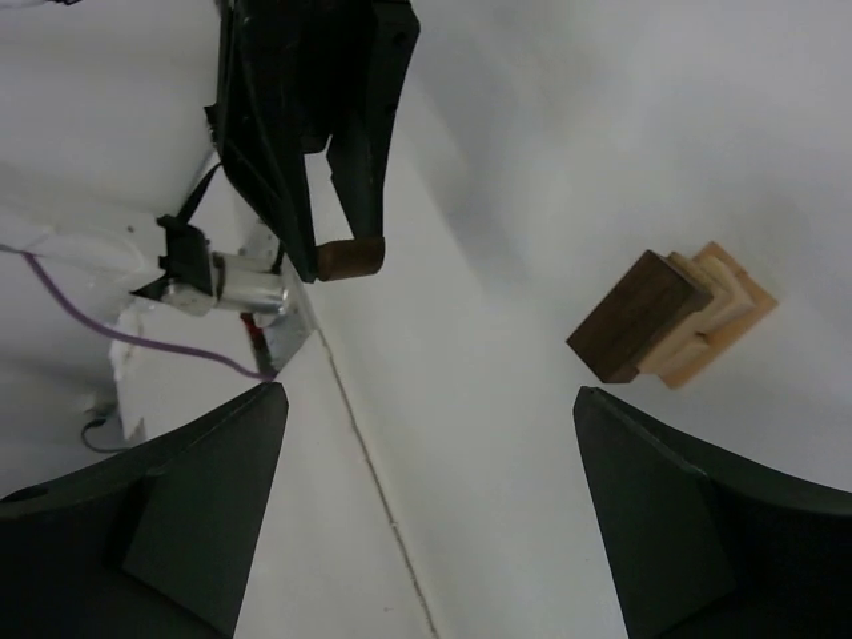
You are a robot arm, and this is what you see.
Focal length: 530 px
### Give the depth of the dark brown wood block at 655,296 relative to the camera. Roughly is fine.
23 centimeters

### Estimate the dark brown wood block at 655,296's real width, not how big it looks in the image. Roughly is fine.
3 centimeters

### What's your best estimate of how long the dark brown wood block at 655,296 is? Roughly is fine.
6 centimeters

